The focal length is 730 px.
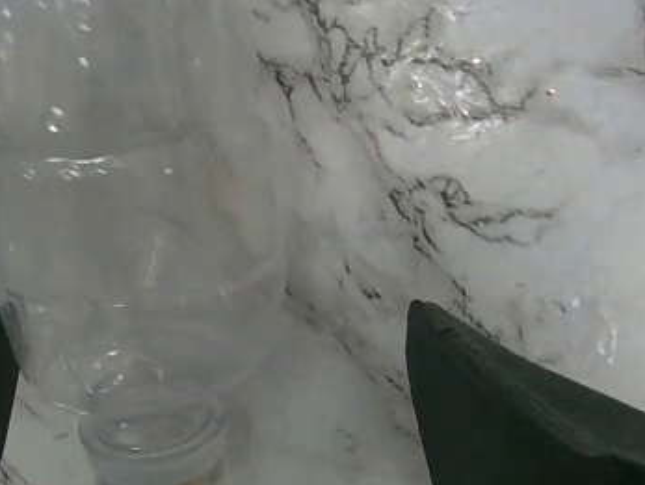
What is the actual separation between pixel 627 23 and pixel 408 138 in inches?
2.03

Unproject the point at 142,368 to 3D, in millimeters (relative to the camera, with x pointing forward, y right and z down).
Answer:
(175, -44, 31)

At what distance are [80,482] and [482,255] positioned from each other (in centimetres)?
11.7

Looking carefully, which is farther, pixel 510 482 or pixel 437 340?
pixel 437 340

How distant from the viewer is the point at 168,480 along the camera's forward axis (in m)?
0.17

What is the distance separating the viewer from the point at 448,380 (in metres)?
0.12

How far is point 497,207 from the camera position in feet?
0.55

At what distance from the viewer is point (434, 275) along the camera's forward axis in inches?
6.70

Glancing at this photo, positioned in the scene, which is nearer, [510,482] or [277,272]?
[510,482]

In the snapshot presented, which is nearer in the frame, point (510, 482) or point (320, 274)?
point (510, 482)

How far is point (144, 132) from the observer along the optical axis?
0.569 ft

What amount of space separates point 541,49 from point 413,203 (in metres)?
0.04

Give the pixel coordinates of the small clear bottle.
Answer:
(112, 147)

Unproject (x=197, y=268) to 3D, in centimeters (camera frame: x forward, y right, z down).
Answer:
(17.4, -3.0, 0.6)

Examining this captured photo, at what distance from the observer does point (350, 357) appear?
174mm

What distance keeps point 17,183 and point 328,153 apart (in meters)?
0.08

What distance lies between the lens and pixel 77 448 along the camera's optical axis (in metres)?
0.19

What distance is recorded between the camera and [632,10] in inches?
6.34
